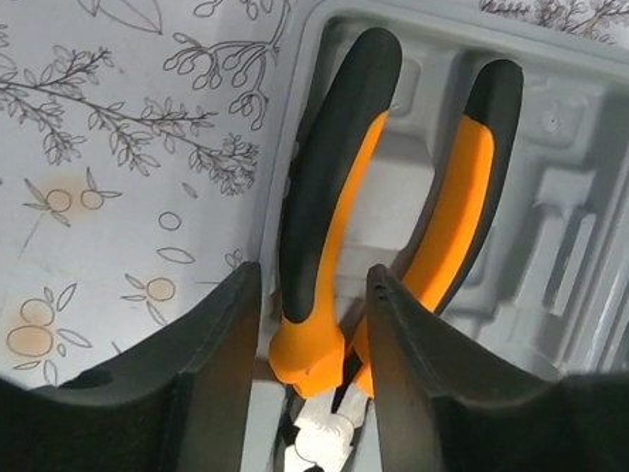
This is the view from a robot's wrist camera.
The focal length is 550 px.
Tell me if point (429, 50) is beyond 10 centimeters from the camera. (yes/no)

Yes.

